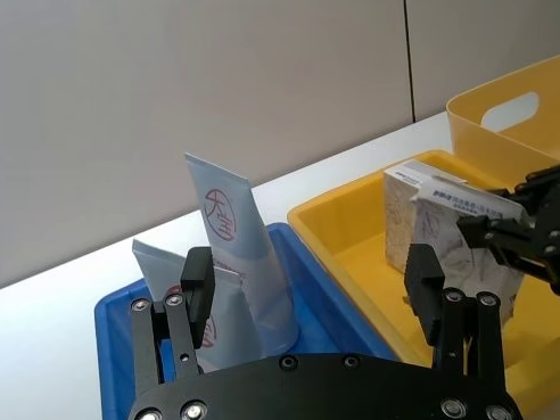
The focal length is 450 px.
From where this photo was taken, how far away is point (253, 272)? 31.1 centimetres
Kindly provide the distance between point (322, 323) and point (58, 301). 27.8 centimetres
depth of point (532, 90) 46.4 centimetres
